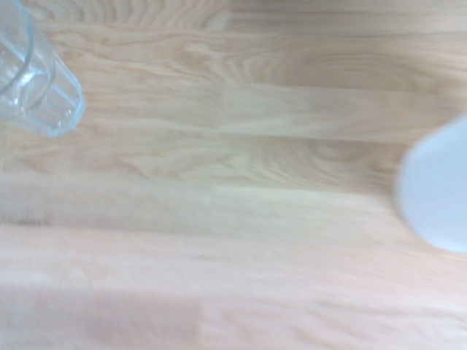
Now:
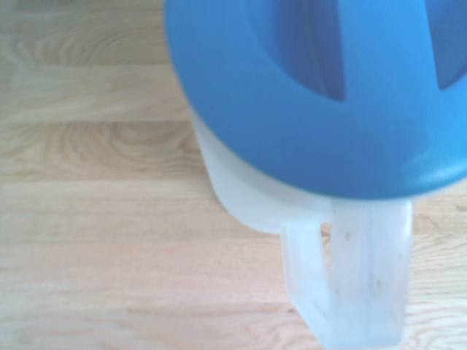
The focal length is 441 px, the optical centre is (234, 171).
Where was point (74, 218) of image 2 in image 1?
[273, 219]
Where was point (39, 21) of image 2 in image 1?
[247, 41]
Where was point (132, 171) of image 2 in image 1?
[323, 183]
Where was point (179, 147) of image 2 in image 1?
[365, 165]
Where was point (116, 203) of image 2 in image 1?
[309, 210]
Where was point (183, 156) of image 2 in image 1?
[368, 174]
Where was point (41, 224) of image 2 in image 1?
[246, 222]
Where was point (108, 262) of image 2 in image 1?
[301, 260]
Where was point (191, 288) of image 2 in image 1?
[371, 289]
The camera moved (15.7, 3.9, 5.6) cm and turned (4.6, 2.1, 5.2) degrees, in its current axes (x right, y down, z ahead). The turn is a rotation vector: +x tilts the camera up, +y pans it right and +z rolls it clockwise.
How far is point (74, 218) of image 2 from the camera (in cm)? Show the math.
In image 1: (273, 219)
Lens distortion: small
With the camera's turn undone = (273, 219) rotated by (-4.6, -2.1, -5.2) degrees = (263, 252)
Disparity in x = 263 − 74 = 189 px
Pixels from centre = 263 − 234 = 29 px
Depth = (focal length × move right − pixels from centre × move ahead) / disparity = (441 × 15.7 − 29 × 5.6) / 189 = (6923.7 − 162.4) / 189 = 6761.3 / 189 = 35.8 cm
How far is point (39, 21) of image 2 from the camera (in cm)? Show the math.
In image 1: (247, 41)
Lens distortion: small
With the camera's turn undone = (247, 41) rotated by (-4.6, -2.1, -5.2) degrees = (221, 79)
Disparity in x = 221 − 39 = 182 px
Pixels from centre = 221 − 234 = -13 px
Depth = (focal length × move right − pixels from centre × move ahead) / disparity = (441 × 15.7 − (-13) × 5.6) / 182 = (6923.7 − (-72.8)) / 182 = 6996.5 / 182 = 38.4 cm
